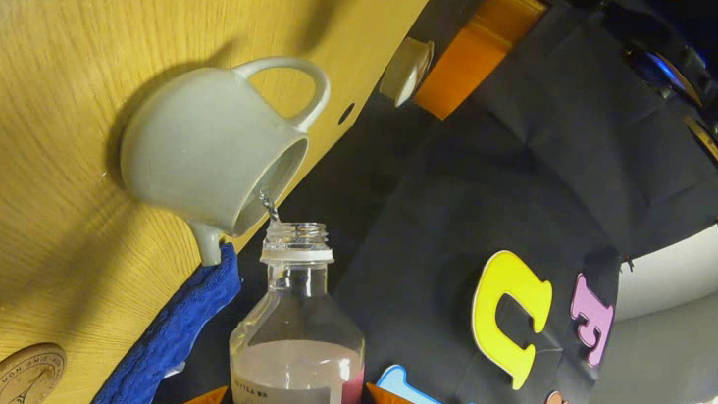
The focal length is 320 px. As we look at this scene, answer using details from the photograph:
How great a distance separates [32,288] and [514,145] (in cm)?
99.4

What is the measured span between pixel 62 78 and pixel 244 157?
0.241 ft

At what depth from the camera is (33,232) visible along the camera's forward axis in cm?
7.0

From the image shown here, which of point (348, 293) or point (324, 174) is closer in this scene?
point (348, 293)

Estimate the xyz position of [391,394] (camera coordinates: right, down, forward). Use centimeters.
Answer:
(2.0, 9.5, 11.5)

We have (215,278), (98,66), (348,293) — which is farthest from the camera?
(348,293)

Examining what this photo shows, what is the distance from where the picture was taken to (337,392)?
0.330ft

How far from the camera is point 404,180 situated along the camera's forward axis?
2.493ft

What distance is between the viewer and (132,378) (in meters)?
0.208

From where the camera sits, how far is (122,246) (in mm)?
145

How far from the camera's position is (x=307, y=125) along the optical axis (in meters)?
0.132

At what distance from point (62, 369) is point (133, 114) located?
20.5 centimetres

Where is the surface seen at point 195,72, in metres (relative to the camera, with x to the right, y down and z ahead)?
(-0.064, -0.067, 0.110)

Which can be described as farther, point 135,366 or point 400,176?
point 400,176

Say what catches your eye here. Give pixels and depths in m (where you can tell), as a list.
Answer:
- coaster (20, 381)
- clear water bottle (297, 382)
- teapot (214, 152): 0.102 m
- lid (405, 71): 0.183 m

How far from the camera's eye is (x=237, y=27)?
134 mm

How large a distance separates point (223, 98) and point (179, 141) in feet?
0.088

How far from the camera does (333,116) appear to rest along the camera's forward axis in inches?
22.25
